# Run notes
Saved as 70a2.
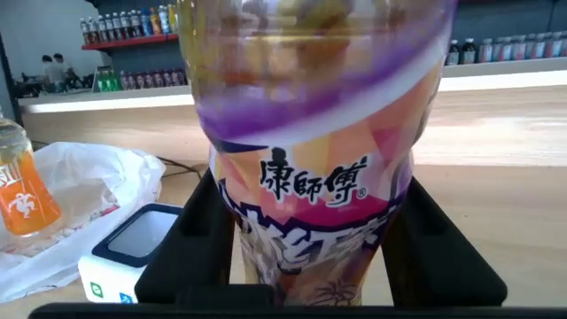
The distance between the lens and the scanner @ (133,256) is 31 cm.
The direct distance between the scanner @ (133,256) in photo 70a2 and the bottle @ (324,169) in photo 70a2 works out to 31 cm.
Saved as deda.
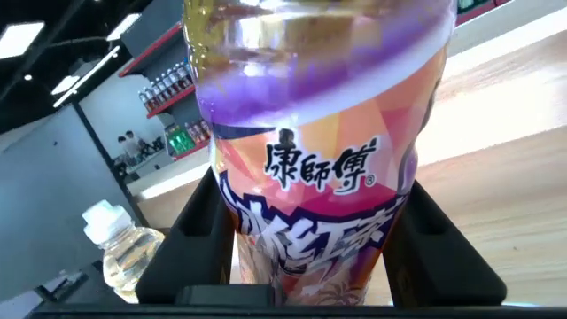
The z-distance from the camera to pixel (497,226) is 33 cm.
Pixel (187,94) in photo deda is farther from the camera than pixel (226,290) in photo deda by 206 cm.
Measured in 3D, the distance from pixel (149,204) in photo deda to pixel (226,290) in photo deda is 61 cm.
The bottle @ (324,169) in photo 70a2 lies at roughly 7 cm from the camera.
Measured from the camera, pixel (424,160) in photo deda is 49 cm away.
